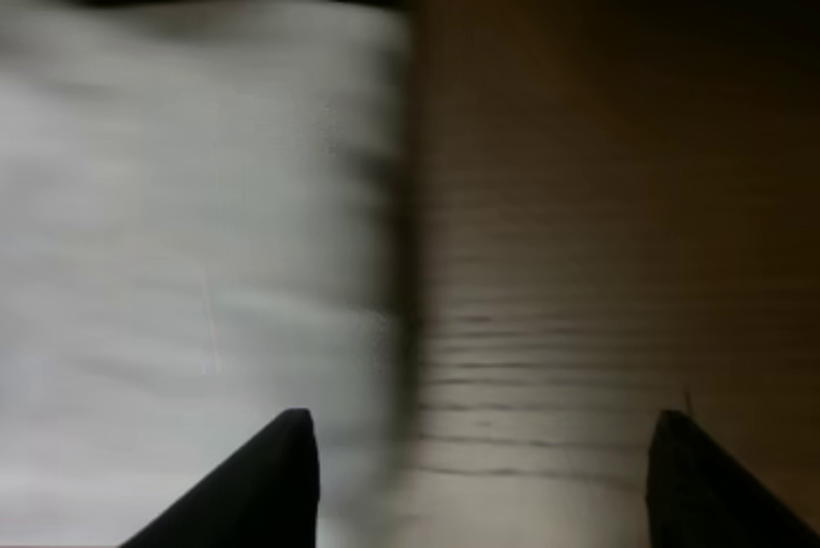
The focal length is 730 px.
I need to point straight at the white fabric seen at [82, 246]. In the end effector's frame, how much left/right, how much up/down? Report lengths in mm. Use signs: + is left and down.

118, 29

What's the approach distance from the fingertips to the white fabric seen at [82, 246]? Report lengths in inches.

4.5

